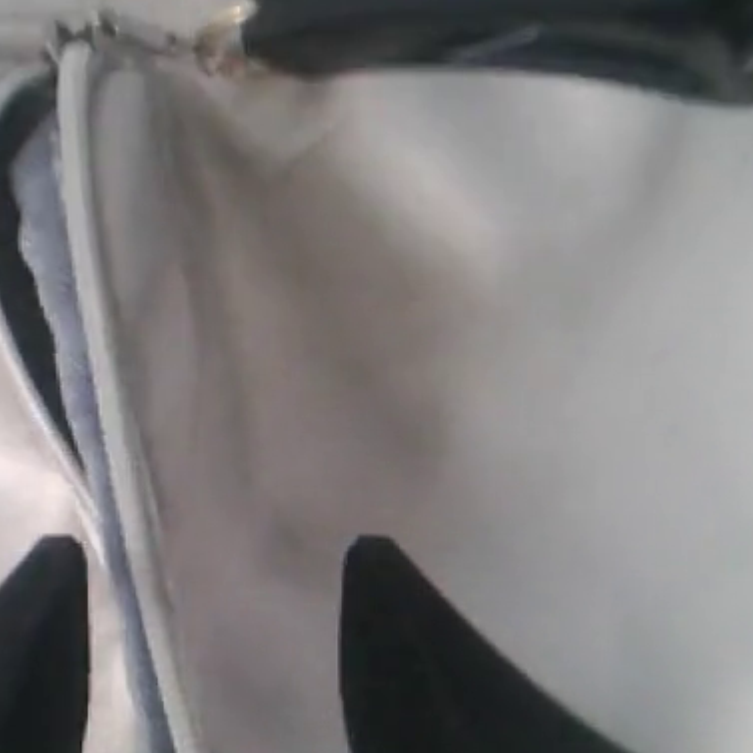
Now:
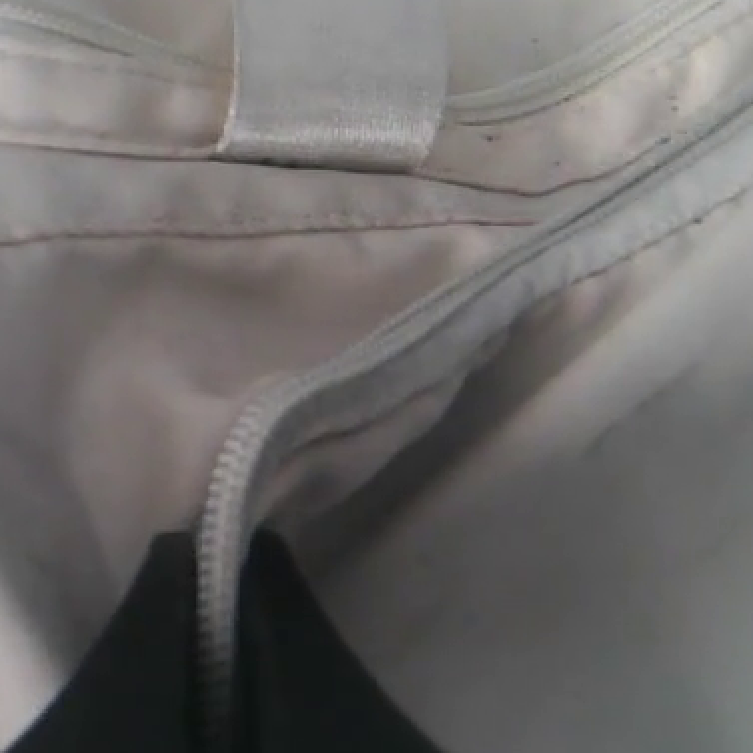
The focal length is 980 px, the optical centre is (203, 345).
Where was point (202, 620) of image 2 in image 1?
on the gripper
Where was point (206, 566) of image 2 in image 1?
on the gripper
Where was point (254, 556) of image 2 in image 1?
on the gripper
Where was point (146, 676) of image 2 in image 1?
on the gripper
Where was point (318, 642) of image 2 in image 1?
on the gripper
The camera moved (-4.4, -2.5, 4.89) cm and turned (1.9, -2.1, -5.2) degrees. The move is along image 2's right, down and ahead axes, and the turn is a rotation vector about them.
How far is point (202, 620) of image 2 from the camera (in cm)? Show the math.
Match in image 1: it moves with the camera, so can't triangulate
Depth ≈ 9.9 cm
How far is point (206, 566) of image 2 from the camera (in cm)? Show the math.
Match in image 1: it moves with the camera, so can't triangulate
Depth ≈ 10.6 cm
